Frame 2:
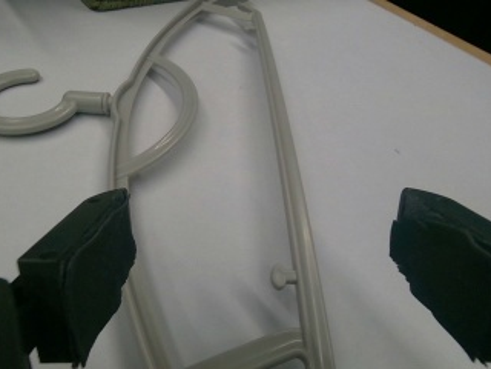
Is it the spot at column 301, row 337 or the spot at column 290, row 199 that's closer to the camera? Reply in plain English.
Comparing how far the spot at column 301, row 337 and the spot at column 290, row 199 are from the camera, the nearer is the spot at column 301, row 337.

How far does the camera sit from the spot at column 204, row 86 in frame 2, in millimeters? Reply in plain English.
The spot at column 204, row 86 in frame 2 sits 245 millimeters from the camera.

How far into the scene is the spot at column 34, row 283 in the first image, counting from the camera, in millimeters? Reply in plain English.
From the lens, the spot at column 34, row 283 in the first image is about 59 millimeters away.

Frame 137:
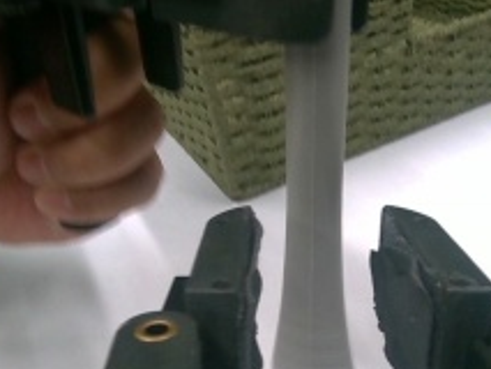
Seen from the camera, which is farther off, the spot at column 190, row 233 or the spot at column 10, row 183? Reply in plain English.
Seen from the camera, of the spot at column 190, row 233 and the spot at column 10, row 183 the further one is the spot at column 190, row 233.

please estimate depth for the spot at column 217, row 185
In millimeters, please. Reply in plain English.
From the lens, the spot at column 217, row 185 is about 352 millimeters away.

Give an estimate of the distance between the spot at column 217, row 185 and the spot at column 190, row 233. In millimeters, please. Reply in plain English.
The actual distance between the spot at column 217, row 185 and the spot at column 190, row 233 is close to 52 millimeters.

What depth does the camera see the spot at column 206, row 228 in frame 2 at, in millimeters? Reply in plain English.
The estimated depth of the spot at column 206, row 228 in frame 2 from the camera is 168 millimeters.

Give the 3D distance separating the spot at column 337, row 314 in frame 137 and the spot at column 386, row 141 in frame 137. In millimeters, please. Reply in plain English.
The real-world distance between the spot at column 337, row 314 in frame 137 and the spot at column 386, row 141 in frame 137 is approximately 264 millimeters.

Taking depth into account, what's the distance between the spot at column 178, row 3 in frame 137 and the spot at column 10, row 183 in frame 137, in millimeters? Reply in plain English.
Measured point to point, the spot at column 178, row 3 in frame 137 and the spot at column 10, row 183 in frame 137 are 118 millimeters apart.

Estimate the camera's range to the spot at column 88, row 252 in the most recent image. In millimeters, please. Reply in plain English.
The spot at column 88, row 252 in the most recent image sits 312 millimeters from the camera.

